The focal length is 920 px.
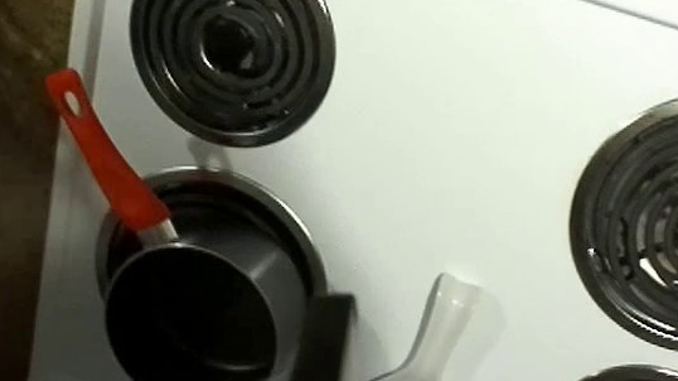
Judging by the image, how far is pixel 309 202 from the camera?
2.776 feet

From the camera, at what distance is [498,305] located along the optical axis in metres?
0.827

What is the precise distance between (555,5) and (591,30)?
3.6 centimetres

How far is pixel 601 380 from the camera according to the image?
2.729 feet

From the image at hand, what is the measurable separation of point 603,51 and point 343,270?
305 millimetres

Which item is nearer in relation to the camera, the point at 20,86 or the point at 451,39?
the point at 451,39

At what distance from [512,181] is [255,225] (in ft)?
0.771

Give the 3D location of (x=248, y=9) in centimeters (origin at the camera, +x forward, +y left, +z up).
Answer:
(80.9, 7.4, 15.3)

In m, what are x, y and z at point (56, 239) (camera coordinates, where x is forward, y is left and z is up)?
(0.922, 0.269, -0.048)

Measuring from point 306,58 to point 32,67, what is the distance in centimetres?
27.5

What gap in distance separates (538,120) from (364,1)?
0.576 feet

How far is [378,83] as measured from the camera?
79.7 centimetres

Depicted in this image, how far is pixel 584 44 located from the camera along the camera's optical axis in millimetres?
741

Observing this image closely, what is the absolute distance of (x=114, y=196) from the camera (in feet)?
2.539

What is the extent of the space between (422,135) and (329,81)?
0.093 m

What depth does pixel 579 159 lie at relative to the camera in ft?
2.523

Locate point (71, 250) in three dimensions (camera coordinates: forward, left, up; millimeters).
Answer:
(920, 255, -59)

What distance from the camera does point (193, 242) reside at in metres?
0.795

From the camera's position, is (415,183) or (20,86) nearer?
(415,183)

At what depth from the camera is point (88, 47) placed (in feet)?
2.809
